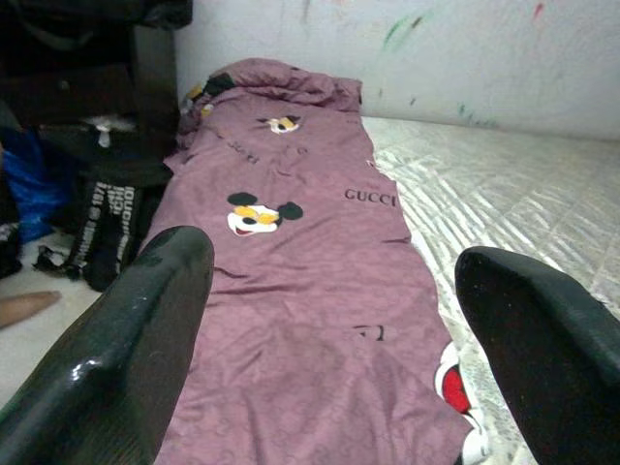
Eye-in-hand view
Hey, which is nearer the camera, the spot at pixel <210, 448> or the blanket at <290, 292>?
The spot at pixel <210, 448>
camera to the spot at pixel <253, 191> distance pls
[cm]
74.8 centimeters
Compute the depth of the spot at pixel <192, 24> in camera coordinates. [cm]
117.0 centimeters
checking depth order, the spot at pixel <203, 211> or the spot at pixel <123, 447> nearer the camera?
The spot at pixel <123, 447>
